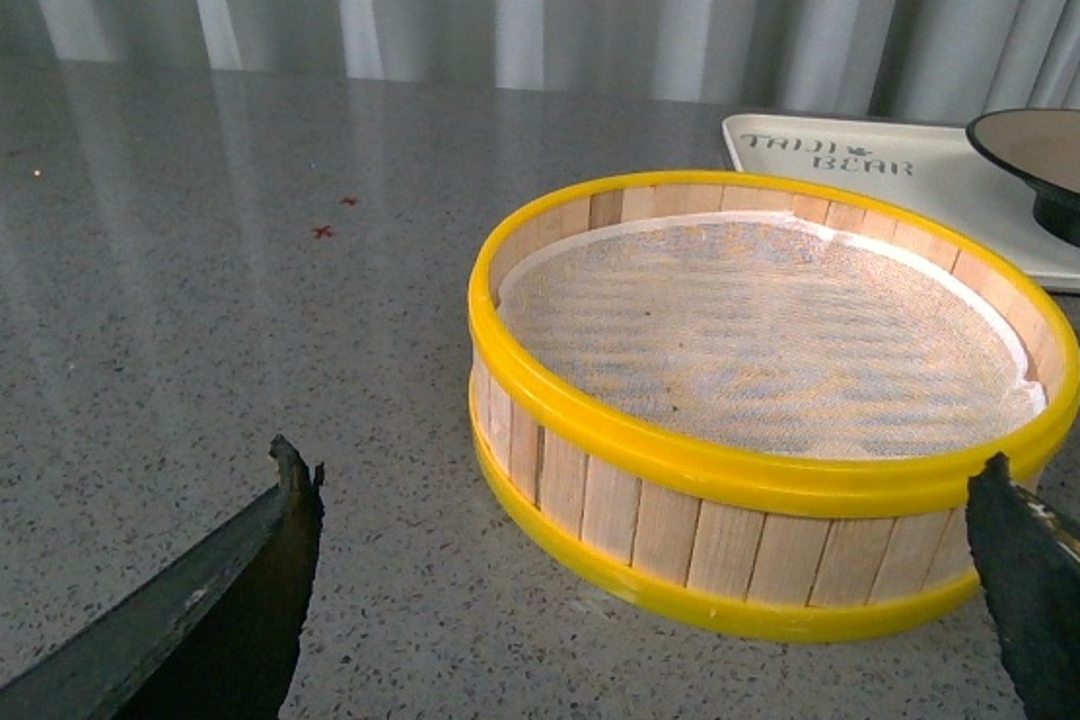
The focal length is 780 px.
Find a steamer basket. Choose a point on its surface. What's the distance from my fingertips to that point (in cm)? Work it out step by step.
Where the fingertips would meet: at (635, 499), depth ≈ 10.2 cm
Steamer basket: at (720, 538), depth ≈ 21.7 cm
Ahead = object depth - fingertip depth = 21.7 - 10.2 = 11.5 cm
Right of the fingertips ≈ 3.4 cm
Down from the fingertips ≈ 3.5 cm
Straight-line distance = sqrt(ahead^2 + right^2 + down^2) = sqrt(11.5^2 + 3.4^2 + 3.5^2) = 12.5 cm
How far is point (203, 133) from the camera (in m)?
0.599
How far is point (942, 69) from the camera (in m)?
0.713
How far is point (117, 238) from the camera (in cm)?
44.1
